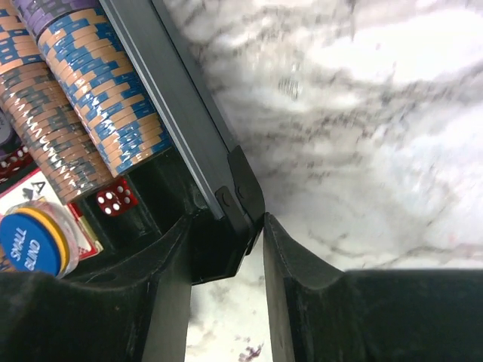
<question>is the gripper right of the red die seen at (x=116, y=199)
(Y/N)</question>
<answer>Y</answer>
